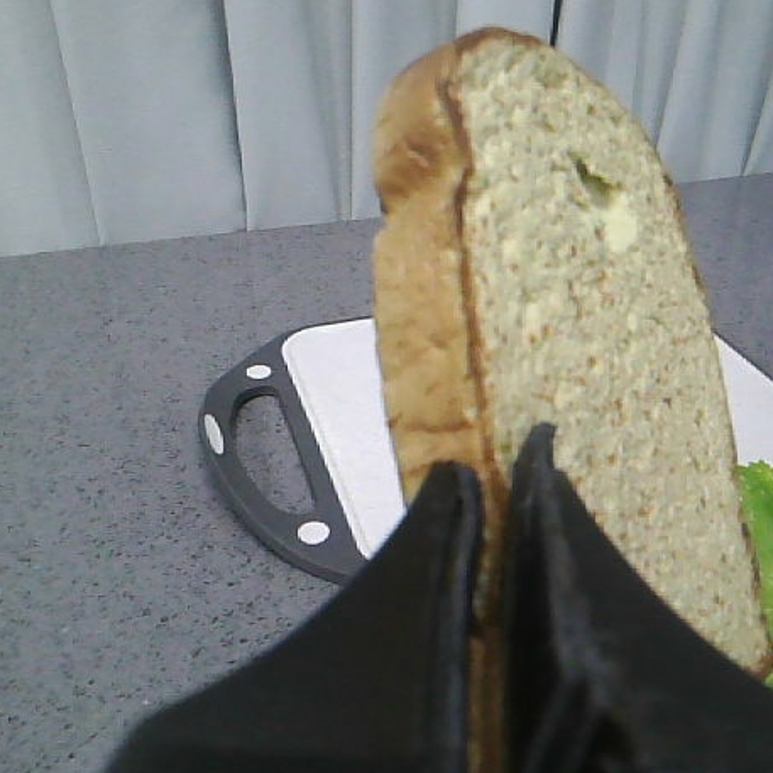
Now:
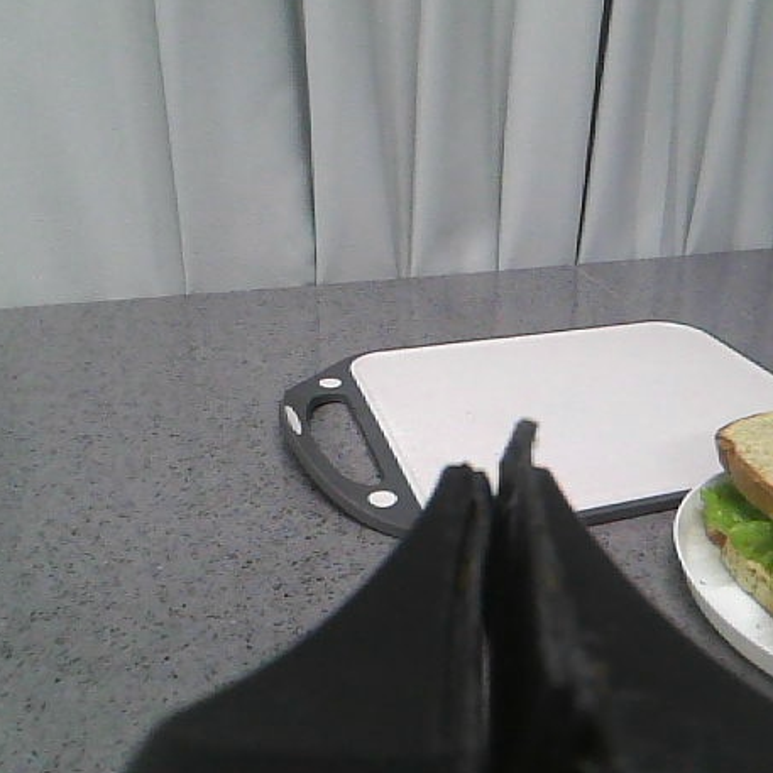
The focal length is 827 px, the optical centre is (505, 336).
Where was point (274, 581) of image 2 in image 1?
[193, 644]
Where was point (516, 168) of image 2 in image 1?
hidden
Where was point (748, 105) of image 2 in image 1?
[723, 23]
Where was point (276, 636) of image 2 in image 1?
hidden
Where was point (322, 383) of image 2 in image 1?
[249, 372]
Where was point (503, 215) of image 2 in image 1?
hidden
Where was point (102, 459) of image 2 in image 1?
[0, 480]
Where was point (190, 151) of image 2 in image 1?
[90, 88]
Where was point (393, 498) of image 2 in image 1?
[324, 531]
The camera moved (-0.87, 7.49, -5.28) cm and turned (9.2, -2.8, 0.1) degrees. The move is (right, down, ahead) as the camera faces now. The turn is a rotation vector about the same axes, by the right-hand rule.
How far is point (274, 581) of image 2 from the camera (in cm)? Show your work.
In image 1: (193, 644)
Lens distortion: small
Without the rotation = (193, 644) rotated by (-9.2, 2.8, -0.1) degrees = (217, 800)
Shift in y = 800 - 581 = 219 px
Pixels from centre = 800 - 336 = 464 px
Depth = (focal length × move down - pixels from centre × move ahead) / shift = (827 × 7.49 - 464 × (-5.28)) / 219 = (6194.23 - (-2449.92)) / 219 = 8644.15 / 219 = 39.5 cm
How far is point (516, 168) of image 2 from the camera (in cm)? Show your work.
In image 1: hidden, so can't triangulate
Estimated depth ≈ 82.3 cm
